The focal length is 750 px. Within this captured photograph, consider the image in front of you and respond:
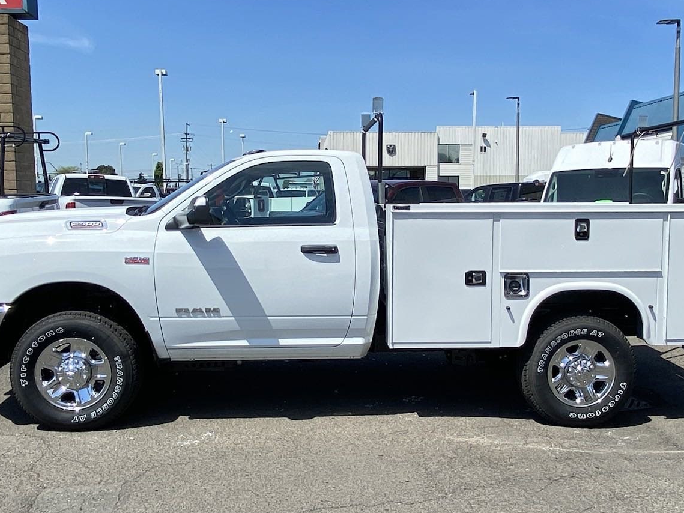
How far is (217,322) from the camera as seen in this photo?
534 cm

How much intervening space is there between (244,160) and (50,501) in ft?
8.41

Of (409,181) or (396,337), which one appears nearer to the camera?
(396,337)

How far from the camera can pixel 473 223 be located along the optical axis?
5.30 metres

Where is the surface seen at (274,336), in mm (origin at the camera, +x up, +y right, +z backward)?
(-577, -487, -5405)

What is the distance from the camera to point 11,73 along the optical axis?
12.9 meters

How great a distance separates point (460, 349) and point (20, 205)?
5.58 m

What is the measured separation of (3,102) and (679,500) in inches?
481

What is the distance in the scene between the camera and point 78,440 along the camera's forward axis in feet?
17.1

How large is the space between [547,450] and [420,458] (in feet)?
2.94

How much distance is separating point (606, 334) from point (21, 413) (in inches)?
176

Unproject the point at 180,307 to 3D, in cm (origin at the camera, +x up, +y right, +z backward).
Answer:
(-36, -114, -531)

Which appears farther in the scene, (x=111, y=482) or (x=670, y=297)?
(x=670, y=297)

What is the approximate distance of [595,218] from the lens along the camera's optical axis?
5.29 meters

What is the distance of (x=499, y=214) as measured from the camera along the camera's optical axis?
5279 mm

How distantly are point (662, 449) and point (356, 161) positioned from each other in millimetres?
2934

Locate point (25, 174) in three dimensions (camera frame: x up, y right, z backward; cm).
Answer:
(143, -551, -1324)

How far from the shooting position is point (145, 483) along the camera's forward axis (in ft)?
14.7

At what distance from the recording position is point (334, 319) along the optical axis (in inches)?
213

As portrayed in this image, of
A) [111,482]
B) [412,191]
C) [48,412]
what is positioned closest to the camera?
[111,482]

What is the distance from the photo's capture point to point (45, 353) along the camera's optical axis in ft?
17.3

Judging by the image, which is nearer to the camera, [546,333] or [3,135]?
[546,333]

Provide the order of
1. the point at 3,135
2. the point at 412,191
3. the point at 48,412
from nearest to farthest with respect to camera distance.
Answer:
the point at 48,412, the point at 3,135, the point at 412,191
